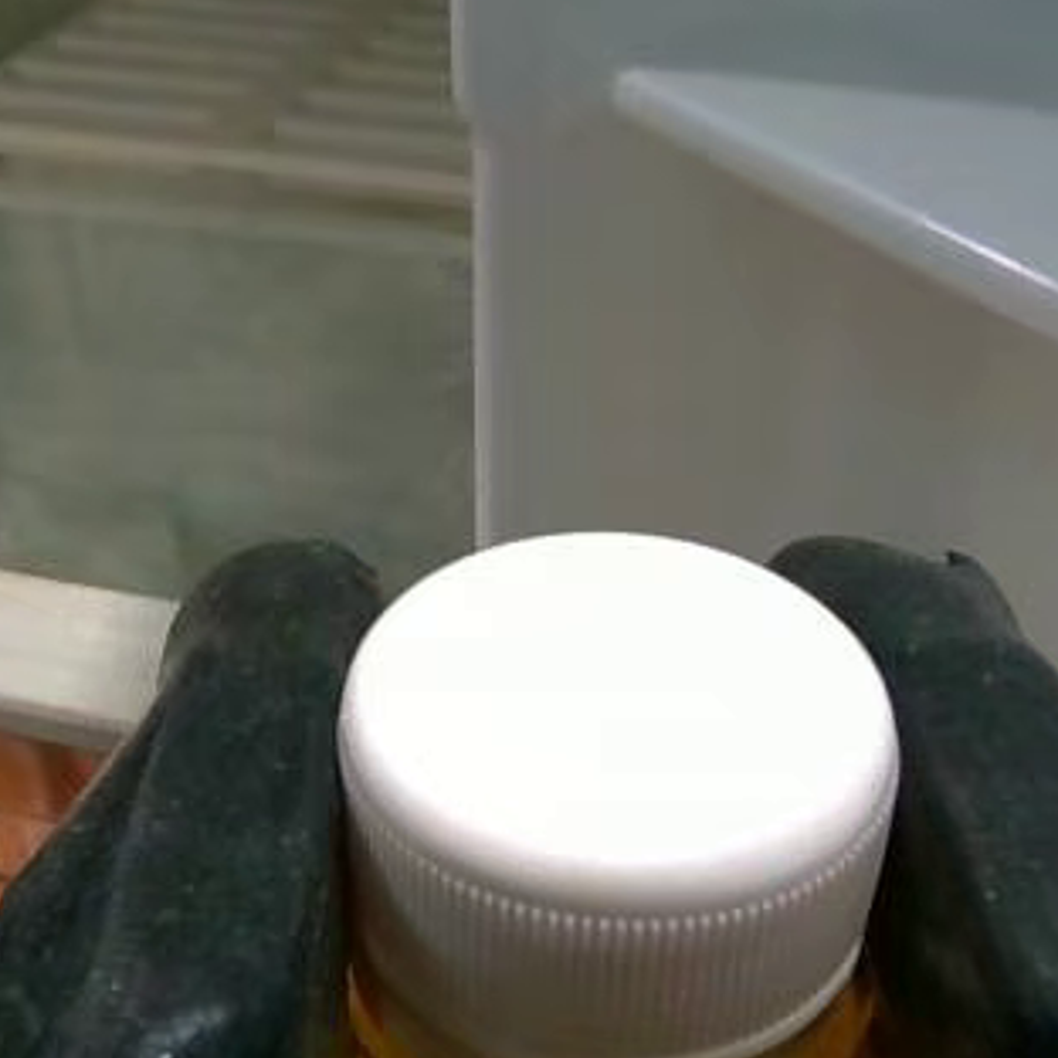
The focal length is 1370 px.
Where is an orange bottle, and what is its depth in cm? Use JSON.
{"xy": [622, 751], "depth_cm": 6.5}
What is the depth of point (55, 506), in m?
0.710
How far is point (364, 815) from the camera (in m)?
0.065
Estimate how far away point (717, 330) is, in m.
0.293
